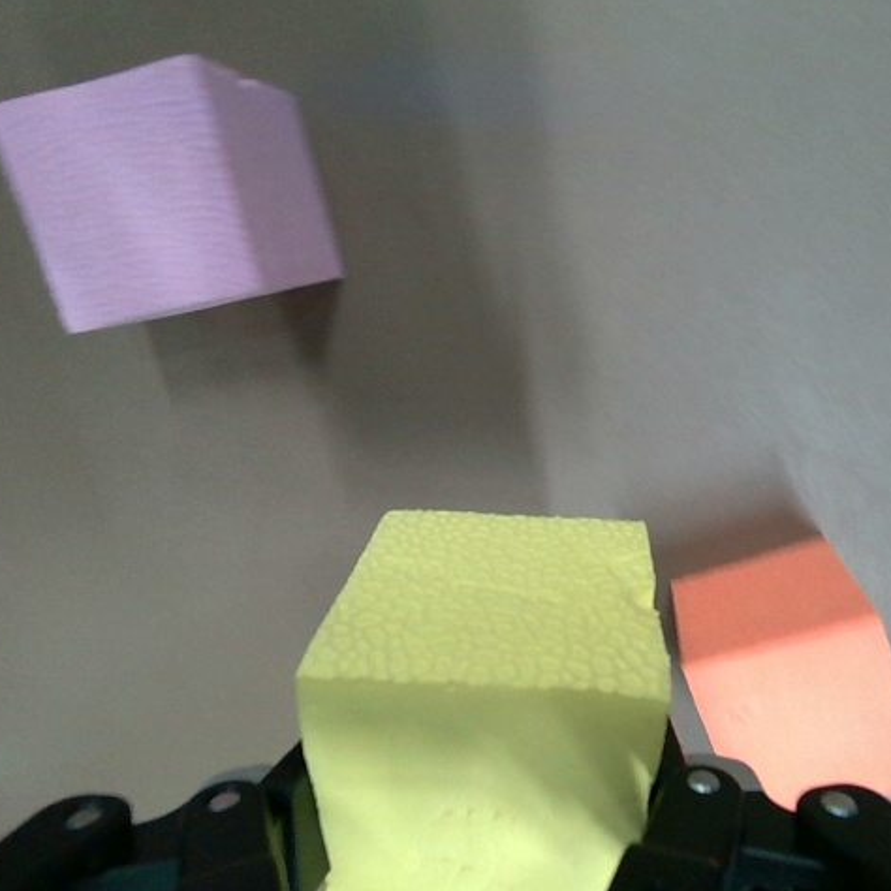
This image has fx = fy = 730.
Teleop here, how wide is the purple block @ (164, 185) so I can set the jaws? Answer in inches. Approx. 2.3 inches.
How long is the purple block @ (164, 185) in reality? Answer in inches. Approx. 3.3 inches.
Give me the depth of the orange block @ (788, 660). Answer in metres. Approx. 0.214 metres.
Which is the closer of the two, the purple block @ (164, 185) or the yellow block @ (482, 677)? The yellow block.
